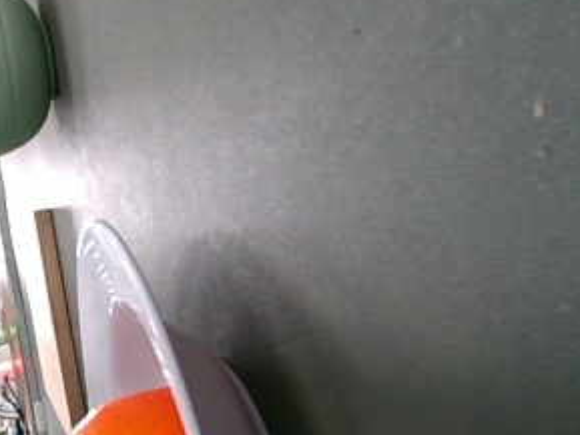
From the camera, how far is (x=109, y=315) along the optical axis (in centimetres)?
30.5

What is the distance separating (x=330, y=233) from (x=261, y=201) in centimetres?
4.0

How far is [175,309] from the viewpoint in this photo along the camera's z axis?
326mm

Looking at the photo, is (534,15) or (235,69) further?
(235,69)

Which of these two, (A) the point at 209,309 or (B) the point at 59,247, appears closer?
(A) the point at 209,309

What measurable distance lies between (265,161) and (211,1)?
0.052 meters

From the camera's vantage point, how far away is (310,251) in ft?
0.627

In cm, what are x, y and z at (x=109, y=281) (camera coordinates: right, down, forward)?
(-6.6, 2.3, 27.8)

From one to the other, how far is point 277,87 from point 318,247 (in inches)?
1.59

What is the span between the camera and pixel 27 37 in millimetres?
511

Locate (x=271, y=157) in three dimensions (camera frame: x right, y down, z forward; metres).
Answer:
(-0.005, -0.016, 0.202)

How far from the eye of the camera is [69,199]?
0.563m

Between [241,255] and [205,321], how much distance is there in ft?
0.192

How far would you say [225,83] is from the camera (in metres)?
0.224

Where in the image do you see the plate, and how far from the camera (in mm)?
(203,423), 183 mm

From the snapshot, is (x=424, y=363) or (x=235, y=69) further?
(x=235, y=69)

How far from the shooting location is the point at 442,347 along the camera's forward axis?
0.481 feet

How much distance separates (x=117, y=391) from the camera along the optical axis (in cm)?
32.9
